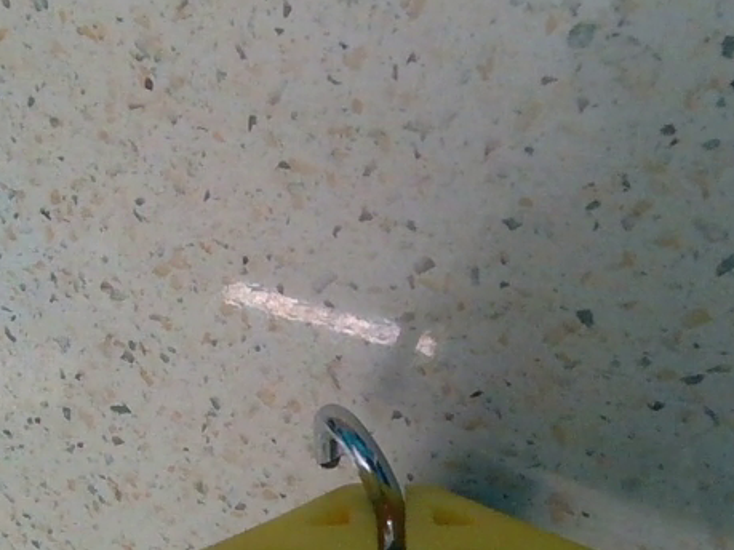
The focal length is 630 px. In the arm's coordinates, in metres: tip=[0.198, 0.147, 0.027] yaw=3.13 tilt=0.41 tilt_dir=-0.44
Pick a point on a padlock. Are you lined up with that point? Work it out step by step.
Padlock: pixel (367, 464)
Where the gripper would land: (433, 449)
Gap right in the image ≈ -0.003 m
Gap up in the image ≈ 0.009 m (measured in the arm's xy plane; from this camera angle, the point appears below the landing spot)
Image right, in the arm's axes = (cos(yaw), sin(yaw)) = (cos(3.13), sin(3.13)) = (-1.000, 0.012)
Image up, in the arm's axes = (-sin(yaw), cos(yaw)) = (-0.012, -1.000)
Move = gap right × image right + gap up × image up = -0.003 × (-1.000, 0.012) + 0.009 × (-0.012, -1.000) = (0.003, -0.009) m
Target = tip + move = (0.198, 0.147) + (0.003, -0.009) = (0.201, 0.138) m
Length of the move = √(0.003² + (-0.009)²) = 0.009 m
Lined up (within 0.02 m)? 0.009 < 0.02, so yes
